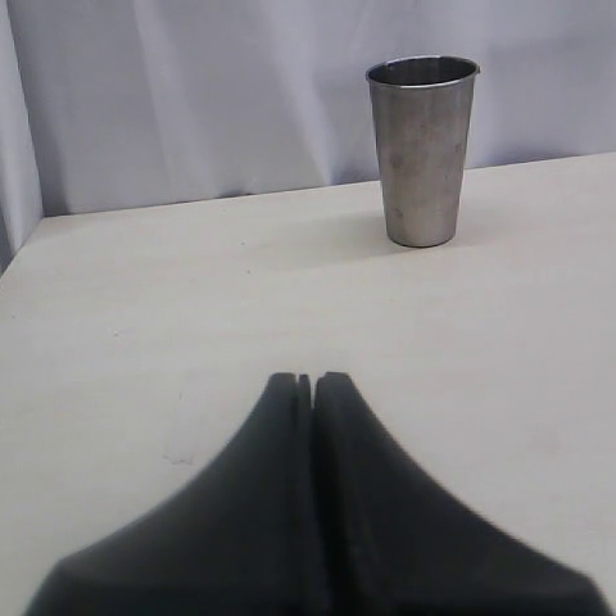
the steel cup real-world length (inches): 6.3
estimated width of the steel cup (inches): 2.8
